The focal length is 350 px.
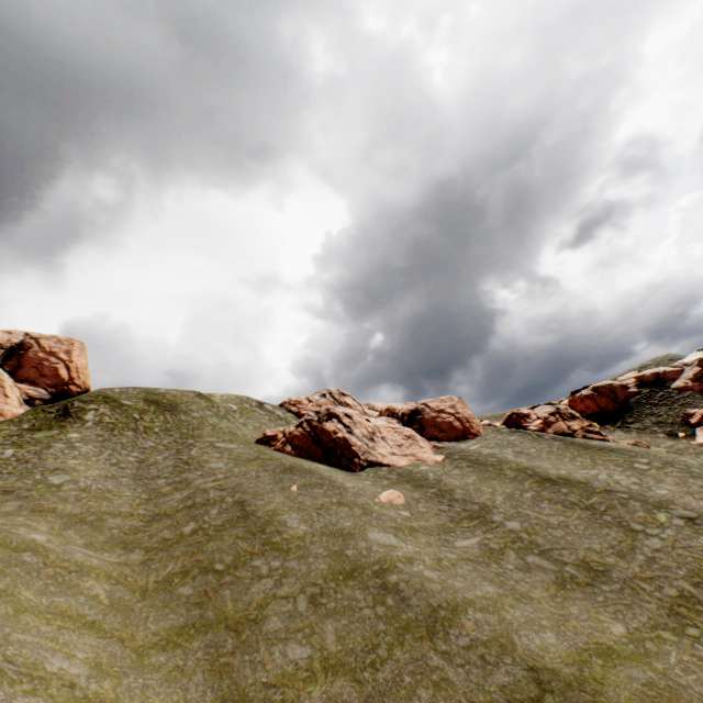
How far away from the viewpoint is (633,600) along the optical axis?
15.4 metres

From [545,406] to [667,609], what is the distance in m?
35.6

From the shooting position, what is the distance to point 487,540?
20141mm

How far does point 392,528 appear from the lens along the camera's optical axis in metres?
20.5

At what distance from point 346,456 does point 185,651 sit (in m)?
21.3

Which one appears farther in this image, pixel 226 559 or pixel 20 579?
pixel 226 559

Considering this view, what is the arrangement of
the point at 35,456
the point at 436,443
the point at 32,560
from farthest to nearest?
the point at 436,443
the point at 35,456
the point at 32,560

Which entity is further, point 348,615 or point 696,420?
point 696,420

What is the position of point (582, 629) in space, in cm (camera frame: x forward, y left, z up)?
(1362, -896, -1079)

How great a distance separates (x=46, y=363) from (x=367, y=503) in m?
41.4

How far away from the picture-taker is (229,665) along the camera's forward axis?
1159 centimetres

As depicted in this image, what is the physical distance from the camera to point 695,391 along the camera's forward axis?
4509cm

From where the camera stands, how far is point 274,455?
105 feet

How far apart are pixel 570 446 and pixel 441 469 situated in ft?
42.7

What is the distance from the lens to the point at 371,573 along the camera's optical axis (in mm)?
15867

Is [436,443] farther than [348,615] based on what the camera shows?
Yes

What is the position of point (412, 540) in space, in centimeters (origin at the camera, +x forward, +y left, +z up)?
(1933, -335, -1042)

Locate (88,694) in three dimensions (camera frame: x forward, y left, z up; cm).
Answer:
(943, 706, -921)

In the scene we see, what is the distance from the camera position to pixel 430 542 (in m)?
19.7

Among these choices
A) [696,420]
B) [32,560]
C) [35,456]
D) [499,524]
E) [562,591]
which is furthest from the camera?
[696,420]

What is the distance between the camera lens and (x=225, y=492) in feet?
77.9

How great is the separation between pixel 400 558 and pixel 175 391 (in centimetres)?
4033

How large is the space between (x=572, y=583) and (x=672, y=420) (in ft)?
130
